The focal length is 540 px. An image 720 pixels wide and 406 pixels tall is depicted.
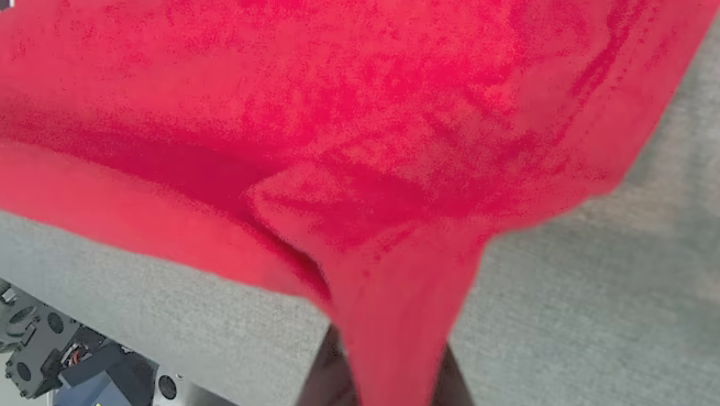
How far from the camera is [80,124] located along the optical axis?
0.182m

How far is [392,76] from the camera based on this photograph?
0.140 m

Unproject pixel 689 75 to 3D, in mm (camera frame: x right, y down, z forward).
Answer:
(79, -31, 126)

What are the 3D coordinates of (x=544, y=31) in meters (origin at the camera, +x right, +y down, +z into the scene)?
(0.042, -0.039, 0.124)

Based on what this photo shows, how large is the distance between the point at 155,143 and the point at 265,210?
51mm

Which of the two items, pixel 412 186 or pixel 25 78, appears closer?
pixel 412 186

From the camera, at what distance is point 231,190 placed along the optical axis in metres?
0.153

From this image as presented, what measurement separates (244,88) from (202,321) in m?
0.101

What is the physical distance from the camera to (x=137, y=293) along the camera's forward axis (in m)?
0.224

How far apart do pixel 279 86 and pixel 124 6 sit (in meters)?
0.057

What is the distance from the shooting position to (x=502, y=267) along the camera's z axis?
6.08 inches

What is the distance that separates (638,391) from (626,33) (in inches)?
3.91

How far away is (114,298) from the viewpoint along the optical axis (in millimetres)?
232

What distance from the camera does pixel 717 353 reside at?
0.449ft

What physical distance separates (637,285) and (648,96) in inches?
2.11

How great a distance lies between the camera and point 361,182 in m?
0.139

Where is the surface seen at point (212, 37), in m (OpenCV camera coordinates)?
(-0.042, -0.046, 0.159)

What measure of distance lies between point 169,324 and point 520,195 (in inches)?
6.20

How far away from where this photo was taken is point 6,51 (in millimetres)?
191

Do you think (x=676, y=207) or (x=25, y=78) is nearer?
(x=676, y=207)

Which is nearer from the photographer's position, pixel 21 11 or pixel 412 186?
pixel 412 186

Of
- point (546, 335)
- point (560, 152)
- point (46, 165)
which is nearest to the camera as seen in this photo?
point (560, 152)

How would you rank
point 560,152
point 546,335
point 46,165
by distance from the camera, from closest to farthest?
point 560,152, point 546,335, point 46,165
